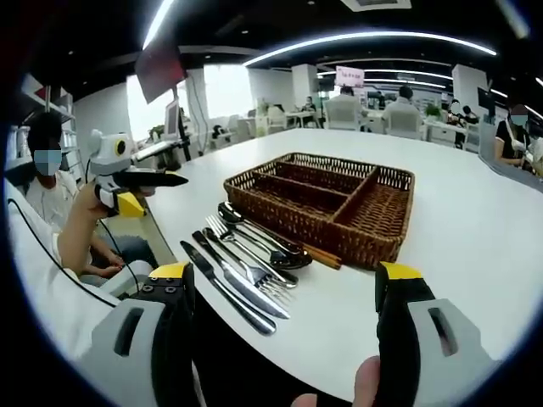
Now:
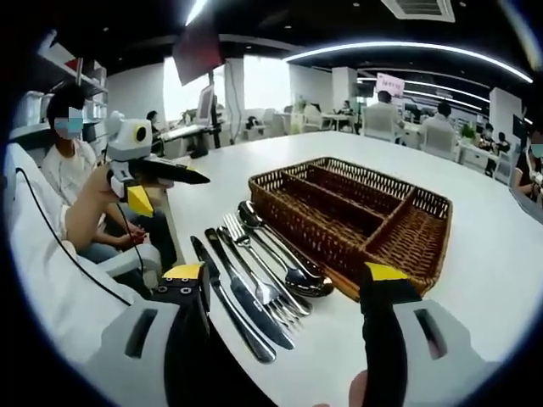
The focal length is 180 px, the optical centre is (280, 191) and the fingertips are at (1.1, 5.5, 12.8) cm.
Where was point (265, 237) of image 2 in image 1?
[246, 230]
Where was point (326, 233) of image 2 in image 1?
[298, 216]
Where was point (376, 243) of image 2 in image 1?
[345, 218]
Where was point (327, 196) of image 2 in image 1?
[296, 186]
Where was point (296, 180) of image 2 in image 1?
[266, 176]
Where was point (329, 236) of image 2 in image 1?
[301, 217]
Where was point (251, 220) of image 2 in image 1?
[231, 217]
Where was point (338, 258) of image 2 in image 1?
[313, 235]
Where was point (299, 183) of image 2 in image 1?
[270, 179]
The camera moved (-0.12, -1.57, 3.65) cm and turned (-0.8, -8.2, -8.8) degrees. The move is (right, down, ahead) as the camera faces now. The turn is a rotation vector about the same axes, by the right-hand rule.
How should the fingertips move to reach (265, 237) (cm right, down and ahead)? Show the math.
Match in image 1: (246, 230)
Lens distortion: small
Without the rotation = (246, 230) rotated by (0.8, 8.2, 8.8) degrees = (267, 223)
Disparity in y = 223 - 237 = -14 px
Pixels from centre = 223 - 191 = 32 px
Depth = (focal length * move down - pixels from centre * move ahead) / disparity = (180 * (-1.57) - 32 * 3.65) / (-14) = (-282.6 - 116.8) / (-14) = -399.4 / (-14) = 28.5 cm
Right of the camera ≈ -2.4 cm
Down from the camera ≈ 7.6 cm
From the fingertips = (right, down, depth) - fingertips = (-2.4, 7.6, 28.5) - (1.1, 5.5, 12.8) = (-3.5, 2.1, 15.7) cm
If I closed now, would that point be between the fingertips? no
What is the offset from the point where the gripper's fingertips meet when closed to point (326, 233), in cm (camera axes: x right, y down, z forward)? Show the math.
Match in image 1: (298, 216)
Lens distortion: too large to triangulate
Estimated depth ≈ 21.4 cm
Right of the camera ≈ 5.7 cm
Down from the camera ≈ 5.3 cm
From the fingertips = (right, down, depth) - fingertips = (5.7, 5.3, 21.4) - (1.1, 5.5, 12.8) = (4.6, -0.2, 8.6) cm
If I closed now, would that point be between the fingertips? no
